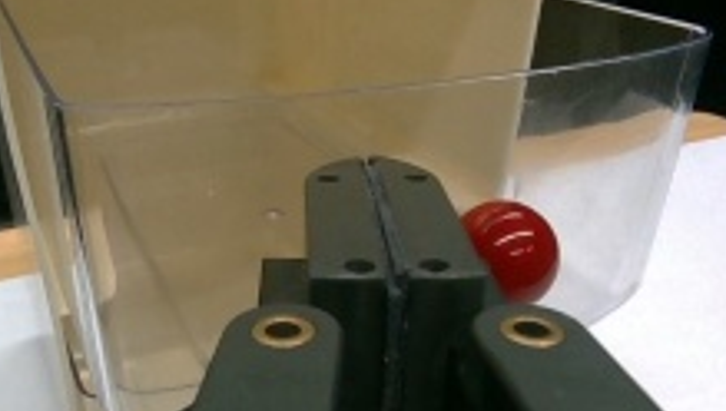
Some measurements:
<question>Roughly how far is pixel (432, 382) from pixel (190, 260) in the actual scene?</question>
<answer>Around 37 millimetres.</answer>
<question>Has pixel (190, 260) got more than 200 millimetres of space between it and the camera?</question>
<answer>no</answer>
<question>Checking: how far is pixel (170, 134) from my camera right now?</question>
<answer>That's 87 millimetres.</answer>
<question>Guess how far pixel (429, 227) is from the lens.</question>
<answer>That's 94 millimetres.</answer>
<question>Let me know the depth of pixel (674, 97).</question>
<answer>It's roughly 129 millimetres from the lens.</answer>
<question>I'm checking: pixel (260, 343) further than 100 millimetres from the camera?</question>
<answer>no</answer>
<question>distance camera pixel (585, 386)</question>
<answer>That's 69 millimetres.</answer>
